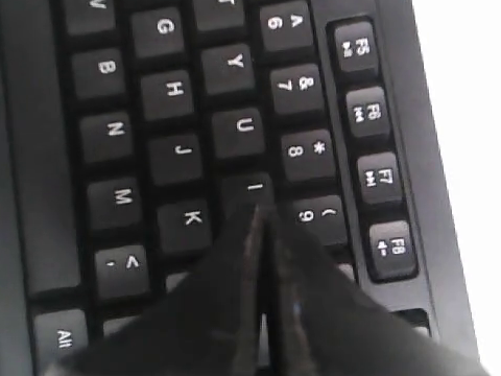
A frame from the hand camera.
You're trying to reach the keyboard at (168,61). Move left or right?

Left, judging by the image.

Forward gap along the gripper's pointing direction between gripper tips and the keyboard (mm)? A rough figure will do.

I'd say 48 mm.

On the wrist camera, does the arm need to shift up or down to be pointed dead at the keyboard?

Head up to aim at the keyboard.

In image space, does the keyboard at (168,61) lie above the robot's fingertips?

Yes.

